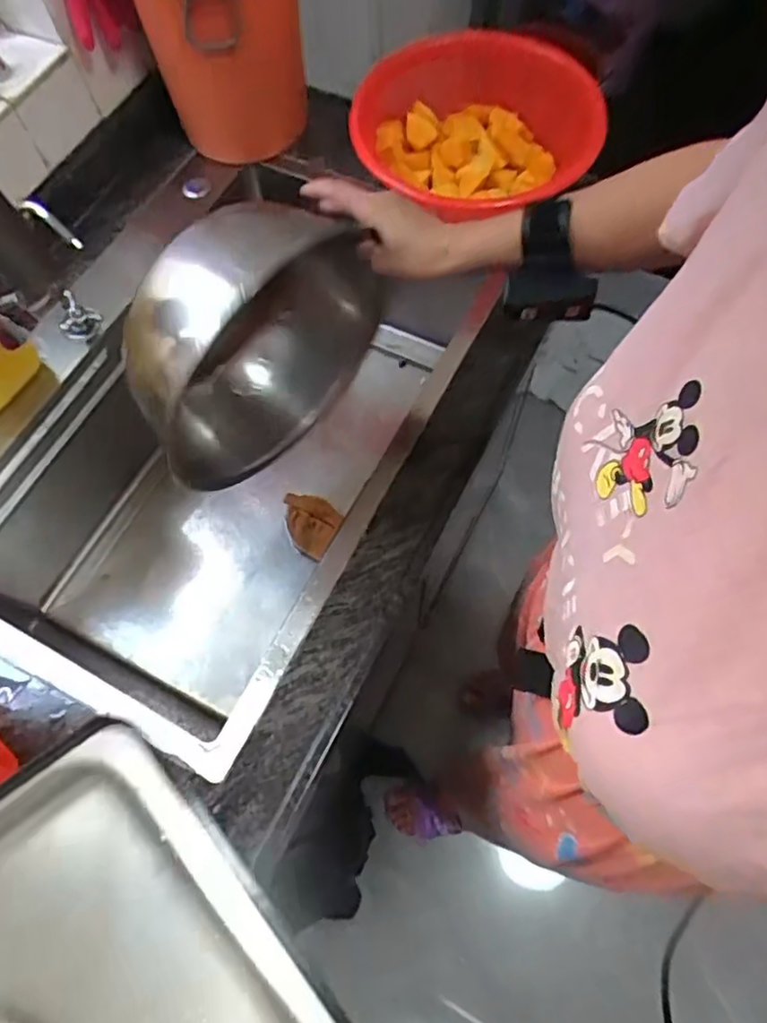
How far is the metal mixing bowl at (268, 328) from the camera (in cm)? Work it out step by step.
Opposite edges: (241, 201), (241, 481)
Physical span ≈ 26.5 cm
Span in pixels = 481 - 201 = 280 px
Focal length ≈ 640 px
Depth = focal length · physical span / span in pixels = 640 · 26.5 / 280 = 60.6 cm
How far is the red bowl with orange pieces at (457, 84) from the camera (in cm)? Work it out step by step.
Opposite edges: (348, 124), (608, 124)
Physical span ≈ 30.9 cm
Span in pixels = 608 - 348 = 260 px
Depth = focal length · physical span / span in pixels = 640 · 30.9 / 260 = 76.1 cm
